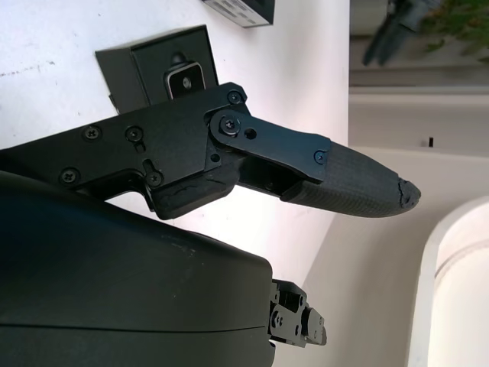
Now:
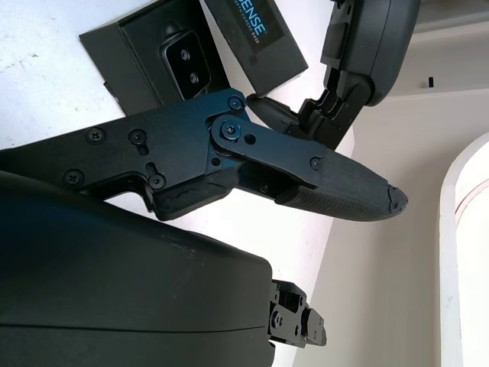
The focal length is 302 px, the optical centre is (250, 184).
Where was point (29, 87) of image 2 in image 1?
[40, 88]
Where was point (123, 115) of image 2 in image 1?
hidden
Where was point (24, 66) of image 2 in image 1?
[41, 70]
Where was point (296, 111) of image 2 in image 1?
hidden
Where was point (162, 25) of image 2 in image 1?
[170, 55]
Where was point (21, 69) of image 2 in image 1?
[37, 72]
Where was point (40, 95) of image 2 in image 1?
[49, 97]
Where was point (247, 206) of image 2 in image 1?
[230, 232]
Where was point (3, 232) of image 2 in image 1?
on the gripper
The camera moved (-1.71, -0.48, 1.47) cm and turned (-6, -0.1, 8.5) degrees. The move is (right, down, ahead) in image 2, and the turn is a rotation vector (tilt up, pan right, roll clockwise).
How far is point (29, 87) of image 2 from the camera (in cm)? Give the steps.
In image 1: (40, 88)
Lens distortion: small
Without the rotation = (40, 88) rotated by (6, 0.1, -8.5) degrees = (19, 86)
Shift in x = 19 - 29 = -10 px
Pixels from centre = 19 - 250 = -231 px
Depth = (focal length · move right - pixels from centre · move ahead) / shift = (302 · (-1.71) - (-231) · 1.47) / (-10) = (-516.42 - (-339.57)) / (-10) = -176.85 / (-10) = 17.7 cm
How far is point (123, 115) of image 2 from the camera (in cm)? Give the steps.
In image 1: hidden, so can't triangulate
Depth ≈ 23.2 cm
